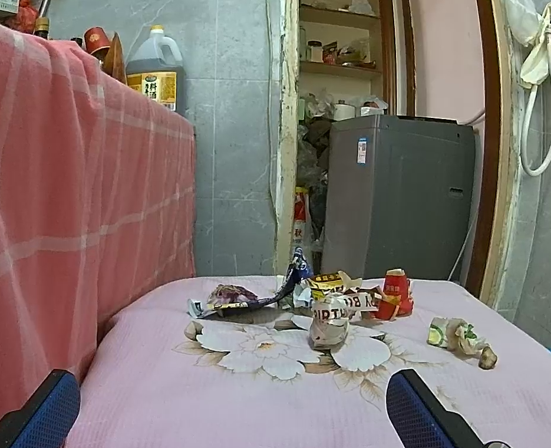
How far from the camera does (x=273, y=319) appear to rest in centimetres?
35.1

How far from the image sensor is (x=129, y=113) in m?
0.321

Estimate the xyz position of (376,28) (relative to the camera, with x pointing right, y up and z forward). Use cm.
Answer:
(69.4, 130.1, 208.4)

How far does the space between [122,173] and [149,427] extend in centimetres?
23.9

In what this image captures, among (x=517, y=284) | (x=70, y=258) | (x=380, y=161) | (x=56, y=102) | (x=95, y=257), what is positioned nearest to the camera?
(x=56, y=102)

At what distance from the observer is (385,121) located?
4.148 feet

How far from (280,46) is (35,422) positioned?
92.3cm

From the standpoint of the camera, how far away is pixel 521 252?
99.6 centimetres

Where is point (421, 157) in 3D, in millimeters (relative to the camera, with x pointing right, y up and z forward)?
(571, 270, 1316)

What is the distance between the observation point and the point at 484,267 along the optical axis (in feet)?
3.495

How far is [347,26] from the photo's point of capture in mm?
2117

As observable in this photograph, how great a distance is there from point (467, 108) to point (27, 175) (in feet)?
5.573

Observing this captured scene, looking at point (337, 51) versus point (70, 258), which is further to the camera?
point (337, 51)

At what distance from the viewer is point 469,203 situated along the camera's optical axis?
1.380 metres

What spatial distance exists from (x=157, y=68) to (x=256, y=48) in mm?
251

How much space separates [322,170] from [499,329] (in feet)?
5.154

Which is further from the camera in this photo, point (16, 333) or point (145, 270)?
point (145, 270)

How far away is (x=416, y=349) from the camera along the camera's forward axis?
0.935ft

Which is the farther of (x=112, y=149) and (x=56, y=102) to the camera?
(x=112, y=149)

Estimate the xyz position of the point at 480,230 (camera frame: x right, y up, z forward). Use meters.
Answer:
(0.709, -0.002, 1.103)

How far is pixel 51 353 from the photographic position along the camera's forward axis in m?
0.199

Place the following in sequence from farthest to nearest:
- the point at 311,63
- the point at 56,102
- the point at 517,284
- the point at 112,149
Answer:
1. the point at 311,63
2. the point at 517,284
3. the point at 112,149
4. the point at 56,102

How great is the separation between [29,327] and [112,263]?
0.193 metres
